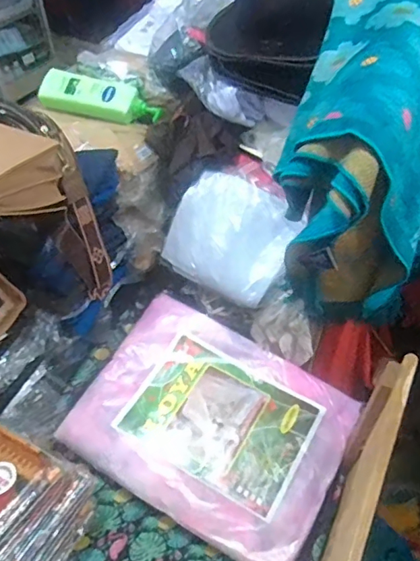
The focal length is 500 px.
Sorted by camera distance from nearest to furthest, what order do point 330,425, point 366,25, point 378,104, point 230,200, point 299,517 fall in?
point 378,104, point 366,25, point 299,517, point 330,425, point 230,200

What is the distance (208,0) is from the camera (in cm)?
93.9

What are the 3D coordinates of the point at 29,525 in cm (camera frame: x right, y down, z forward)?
(-23.3, 31.6, 64.5)

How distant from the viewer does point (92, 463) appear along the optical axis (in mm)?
814

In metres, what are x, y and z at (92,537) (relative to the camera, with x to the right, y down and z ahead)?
(-0.184, 0.401, 0.779)

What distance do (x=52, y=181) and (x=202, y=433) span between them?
453 millimetres

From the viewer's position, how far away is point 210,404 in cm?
84.9

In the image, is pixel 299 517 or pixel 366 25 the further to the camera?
pixel 299 517

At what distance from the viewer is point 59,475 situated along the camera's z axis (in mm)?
674

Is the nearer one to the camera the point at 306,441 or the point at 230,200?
the point at 306,441

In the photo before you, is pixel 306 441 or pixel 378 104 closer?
pixel 378 104

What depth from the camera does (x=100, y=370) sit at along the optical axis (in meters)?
0.919

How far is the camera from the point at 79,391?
2.930 ft

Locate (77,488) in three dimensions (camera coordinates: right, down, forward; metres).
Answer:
(-0.187, 0.294, 0.706)

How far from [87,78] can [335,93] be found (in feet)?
1.813

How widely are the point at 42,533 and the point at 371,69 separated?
0.719m

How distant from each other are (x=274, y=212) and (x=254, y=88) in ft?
0.700

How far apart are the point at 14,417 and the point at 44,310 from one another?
6.83 inches

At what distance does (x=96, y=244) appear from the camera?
80.2 centimetres

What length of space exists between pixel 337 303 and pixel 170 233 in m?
0.356

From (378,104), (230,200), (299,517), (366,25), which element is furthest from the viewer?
(230,200)

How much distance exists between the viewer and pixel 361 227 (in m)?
0.628

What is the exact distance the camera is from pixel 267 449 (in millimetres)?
802
